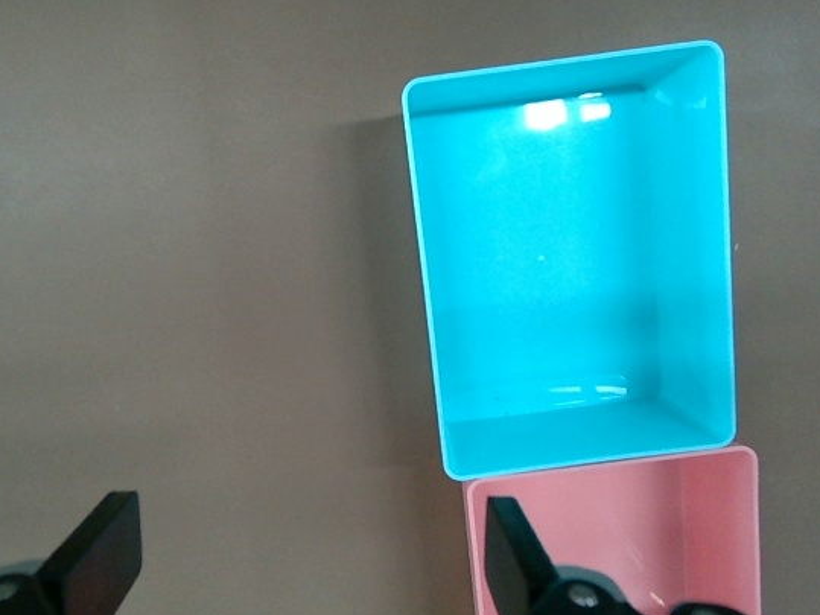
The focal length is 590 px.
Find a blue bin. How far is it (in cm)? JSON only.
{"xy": [571, 177], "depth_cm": 54.6}
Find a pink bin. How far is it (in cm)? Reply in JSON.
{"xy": [665, 524], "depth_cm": 59.5}
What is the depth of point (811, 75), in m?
0.531
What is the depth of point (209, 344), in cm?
56.8
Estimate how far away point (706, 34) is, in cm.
52.7
